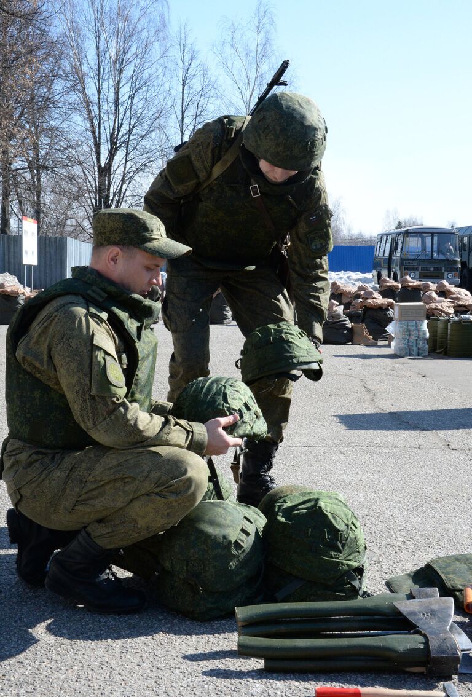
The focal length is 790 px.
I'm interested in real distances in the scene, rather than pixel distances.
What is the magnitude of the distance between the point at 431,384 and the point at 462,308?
6.75 meters

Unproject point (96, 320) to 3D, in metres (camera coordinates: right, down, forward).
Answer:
(-0.50, -0.10, 2.83)

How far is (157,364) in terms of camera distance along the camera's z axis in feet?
35.1

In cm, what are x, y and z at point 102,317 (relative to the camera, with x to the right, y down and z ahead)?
(-48, -11, 286)

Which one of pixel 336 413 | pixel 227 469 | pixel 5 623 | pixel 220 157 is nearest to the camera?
pixel 5 623

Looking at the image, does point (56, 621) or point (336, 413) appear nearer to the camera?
point (56, 621)

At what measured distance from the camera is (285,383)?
4.35 m

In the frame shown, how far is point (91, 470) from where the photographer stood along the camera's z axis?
2.88 meters

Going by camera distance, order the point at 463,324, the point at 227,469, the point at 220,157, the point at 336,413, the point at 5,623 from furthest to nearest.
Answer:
the point at 463,324 > the point at 336,413 > the point at 227,469 > the point at 220,157 > the point at 5,623

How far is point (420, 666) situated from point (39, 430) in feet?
5.17

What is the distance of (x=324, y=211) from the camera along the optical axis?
4.55 m

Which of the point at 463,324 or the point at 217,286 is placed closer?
the point at 217,286

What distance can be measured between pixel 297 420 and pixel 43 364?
4601 millimetres

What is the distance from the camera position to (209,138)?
172 inches

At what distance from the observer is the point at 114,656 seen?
8.61 ft

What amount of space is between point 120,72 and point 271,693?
31679mm

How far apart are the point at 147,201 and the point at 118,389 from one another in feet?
6.84

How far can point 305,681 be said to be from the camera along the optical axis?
2.49 metres

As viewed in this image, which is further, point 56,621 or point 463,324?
point 463,324

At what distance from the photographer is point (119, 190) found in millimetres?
32344

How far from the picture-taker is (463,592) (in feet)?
9.86

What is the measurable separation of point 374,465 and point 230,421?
260 cm

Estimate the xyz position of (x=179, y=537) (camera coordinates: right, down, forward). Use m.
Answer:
(-0.22, 0.72, 2.99)
